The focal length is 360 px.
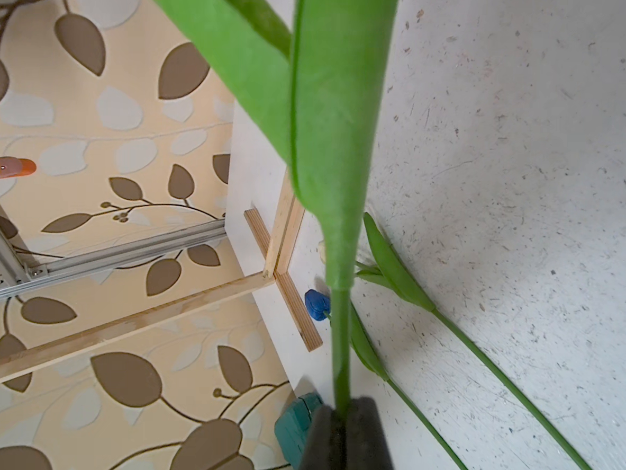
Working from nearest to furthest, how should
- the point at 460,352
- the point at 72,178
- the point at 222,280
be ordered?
1. the point at 460,352
2. the point at 72,178
3. the point at 222,280

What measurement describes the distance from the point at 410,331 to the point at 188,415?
563 mm

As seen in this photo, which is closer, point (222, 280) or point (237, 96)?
point (237, 96)

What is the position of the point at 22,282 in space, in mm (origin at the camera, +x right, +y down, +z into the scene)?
(-593, 89, 781)

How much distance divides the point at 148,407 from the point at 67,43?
1.963ft

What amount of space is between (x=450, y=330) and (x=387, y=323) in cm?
9.1

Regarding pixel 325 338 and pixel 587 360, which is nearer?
pixel 587 360

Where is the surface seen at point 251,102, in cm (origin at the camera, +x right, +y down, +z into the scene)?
(-1.4, -3.0, 8.5)

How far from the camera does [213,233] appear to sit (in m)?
0.93

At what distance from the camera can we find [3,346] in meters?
0.75

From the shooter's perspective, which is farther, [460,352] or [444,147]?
[460,352]

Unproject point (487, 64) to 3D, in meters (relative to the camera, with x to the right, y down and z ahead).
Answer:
(0.116, -0.105, 0.224)

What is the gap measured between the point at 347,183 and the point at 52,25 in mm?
557

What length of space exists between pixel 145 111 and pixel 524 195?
0.57m

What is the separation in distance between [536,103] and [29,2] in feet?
1.82

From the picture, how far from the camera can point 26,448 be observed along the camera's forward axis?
660mm

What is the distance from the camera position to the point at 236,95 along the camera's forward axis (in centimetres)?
8.7

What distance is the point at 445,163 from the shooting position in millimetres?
272

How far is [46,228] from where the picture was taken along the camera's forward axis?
2.359ft

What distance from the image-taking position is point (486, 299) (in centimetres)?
27.2

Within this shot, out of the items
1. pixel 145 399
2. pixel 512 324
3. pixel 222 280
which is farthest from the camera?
pixel 222 280

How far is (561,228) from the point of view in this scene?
0.21 m

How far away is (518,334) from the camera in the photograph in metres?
0.25
